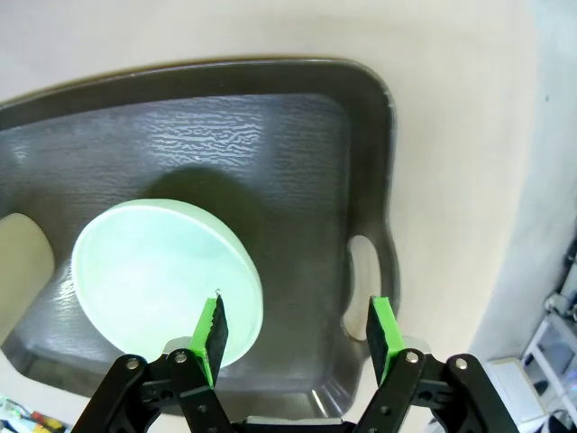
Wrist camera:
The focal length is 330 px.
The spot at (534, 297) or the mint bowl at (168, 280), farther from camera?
the spot at (534, 297)
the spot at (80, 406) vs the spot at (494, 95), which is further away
the spot at (80, 406)
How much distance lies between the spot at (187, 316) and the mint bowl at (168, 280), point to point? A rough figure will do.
25 mm
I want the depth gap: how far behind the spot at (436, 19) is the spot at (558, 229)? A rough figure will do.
1077 mm
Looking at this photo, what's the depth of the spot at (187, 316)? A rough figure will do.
187 mm
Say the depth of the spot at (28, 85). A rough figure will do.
160 mm
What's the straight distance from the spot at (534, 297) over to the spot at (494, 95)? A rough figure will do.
1767 mm
